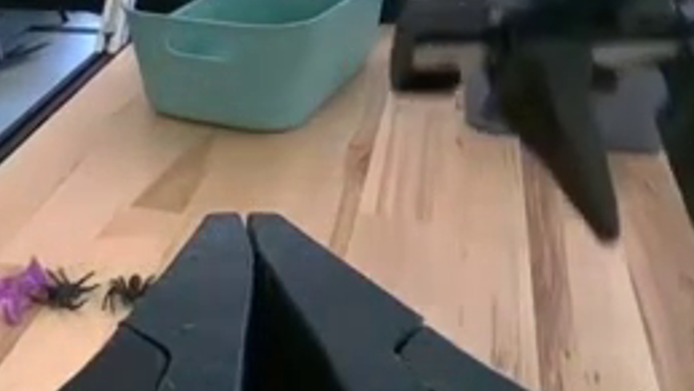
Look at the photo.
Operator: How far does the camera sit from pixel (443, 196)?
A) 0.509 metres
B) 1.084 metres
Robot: A)
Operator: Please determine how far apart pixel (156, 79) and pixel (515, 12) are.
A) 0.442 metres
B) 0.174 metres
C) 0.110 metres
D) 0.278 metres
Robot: D)
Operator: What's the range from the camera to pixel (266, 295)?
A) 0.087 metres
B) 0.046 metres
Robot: A)
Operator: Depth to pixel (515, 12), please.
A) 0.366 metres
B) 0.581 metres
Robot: A)
